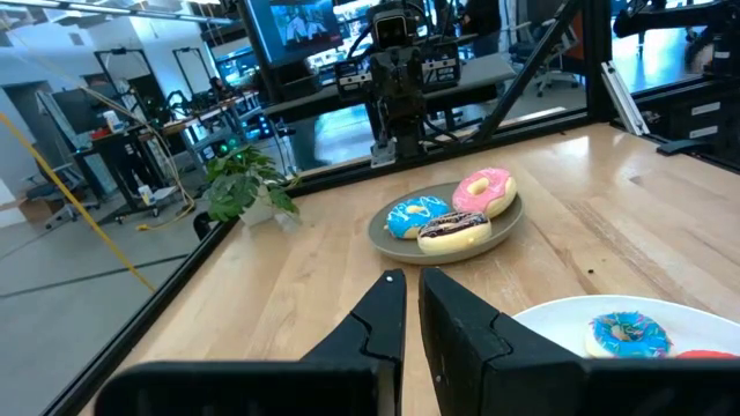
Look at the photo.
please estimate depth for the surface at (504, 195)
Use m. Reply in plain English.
Maybe 0.44 meters.
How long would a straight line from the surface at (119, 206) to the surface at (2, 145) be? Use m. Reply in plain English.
Straight line: 1.42 meters.
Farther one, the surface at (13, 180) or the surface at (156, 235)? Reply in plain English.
The surface at (13, 180) is farther.
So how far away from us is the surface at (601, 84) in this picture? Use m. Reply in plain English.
Depth: 0.66 meters.
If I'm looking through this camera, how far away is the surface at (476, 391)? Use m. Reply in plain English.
Estimated at 0.06 meters.
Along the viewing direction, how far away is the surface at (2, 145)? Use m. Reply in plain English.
Roughly 4.13 meters.
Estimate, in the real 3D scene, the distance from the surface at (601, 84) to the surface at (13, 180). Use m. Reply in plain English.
Best guess: 5.67 meters.
